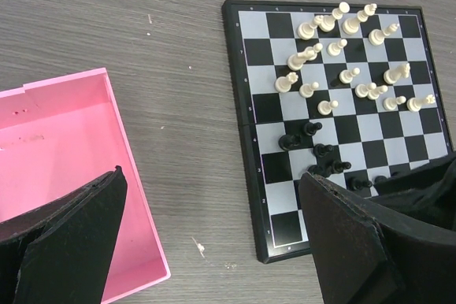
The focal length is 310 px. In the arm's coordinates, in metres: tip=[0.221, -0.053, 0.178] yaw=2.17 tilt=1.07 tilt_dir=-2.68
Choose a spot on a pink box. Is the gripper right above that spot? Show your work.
Pink box: at (47, 149)
Where the gripper would land: (174, 189)
Error right in the image: about -0.118 m
Error up in the image: about 0.036 m
Image right, in the arm's axes = (cos(yaw), sin(yaw)) = (cos(2.17), sin(2.17)) = (-0.564, 0.826)
Image up, in the arm's axes = (-sin(yaw), cos(yaw)) = (-0.826, -0.564)
Move = error right * image right + error up * image up = -0.118 * (-0.564, 0.826) + 0.036 * (-0.826, -0.564) = (0.037, -0.118) m
Goal = tip + move = (0.221, -0.053) + (0.037, -0.118) = (0.258, -0.171) m
Distance to move = sqrt(0.037^2 + (-0.118)^2) = 0.124 m
Lined up (within 0.02 m)? 0.124 >= 0.02, so no
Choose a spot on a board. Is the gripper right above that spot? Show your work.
Board: at (261, 180)
Where the gripper would land: (174, 189)
Error right in the image: about 0.087 m
Error up in the image: about 0.010 m
Image right, in the arm's axes = (cos(yaw), sin(yaw)) = (cos(2.17), sin(2.17)) = (-0.564, 0.826)
Image up, in the arm's axes = (-sin(yaw), cos(yaw)) = (-0.826, -0.564)
Move = error right * image right + error up * image up = 0.087 * (-0.564, 0.826) + 0.010 * (-0.826, -0.564) = (-0.057, 0.066) m
Goal = tip + move = (0.221, -0.053) + (-0.057, 0.066) = (0.164, 0.013) m
Distance to move = sqrt((-0.057)^2 + 0.066^2) = 0.087 m
Lined up (within 0.02 m)? 0.087 >= 0.02, so no
